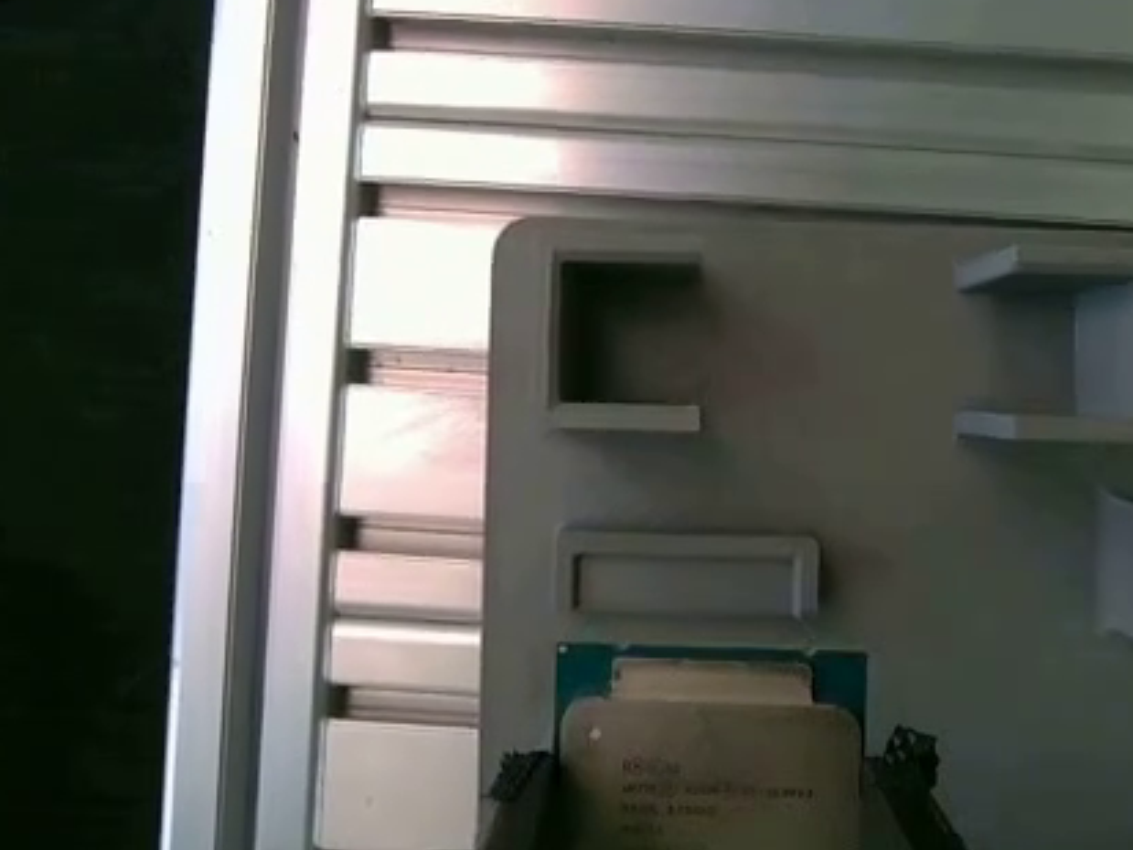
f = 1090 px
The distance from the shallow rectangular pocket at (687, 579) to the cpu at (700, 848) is 89 millimeters.
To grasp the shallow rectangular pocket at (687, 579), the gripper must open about 19 millimeters.
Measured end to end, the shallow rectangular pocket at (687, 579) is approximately 56 millimeters.
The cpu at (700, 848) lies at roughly 152 millimeters from the camera.
